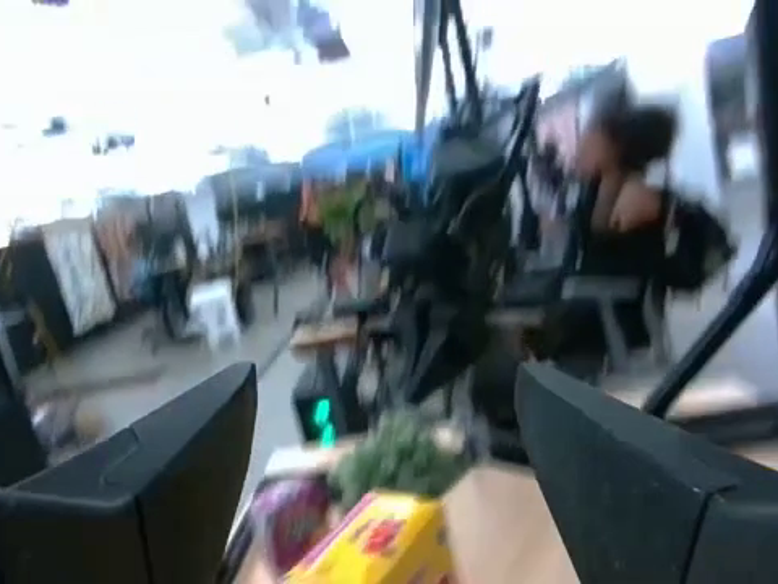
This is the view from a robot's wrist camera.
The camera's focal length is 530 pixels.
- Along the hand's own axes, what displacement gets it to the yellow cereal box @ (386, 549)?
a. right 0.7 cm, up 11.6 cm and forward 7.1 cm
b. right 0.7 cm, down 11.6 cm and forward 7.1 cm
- b. right 0.7 cm, down 11.6 cm and forward 7.1 cm
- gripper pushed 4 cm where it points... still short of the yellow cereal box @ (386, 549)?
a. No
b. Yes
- b. Yes
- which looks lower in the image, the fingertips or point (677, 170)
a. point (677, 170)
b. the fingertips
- b. the fingertips
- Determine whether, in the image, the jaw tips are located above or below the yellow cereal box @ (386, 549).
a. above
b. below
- a. above
